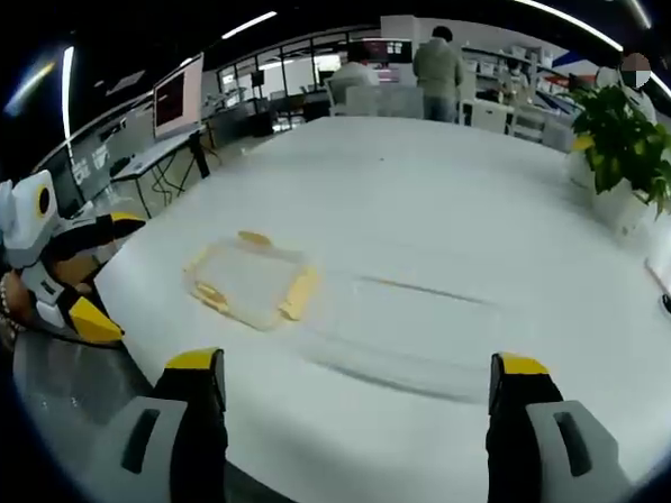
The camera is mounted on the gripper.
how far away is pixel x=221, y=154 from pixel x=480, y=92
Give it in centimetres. 481.6 cm
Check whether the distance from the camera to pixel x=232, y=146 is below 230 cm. no
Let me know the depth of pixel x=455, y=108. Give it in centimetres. 202.2 cm
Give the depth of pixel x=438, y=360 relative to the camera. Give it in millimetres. 179 mm
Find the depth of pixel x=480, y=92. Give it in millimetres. 3111 mm
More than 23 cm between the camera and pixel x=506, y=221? yes
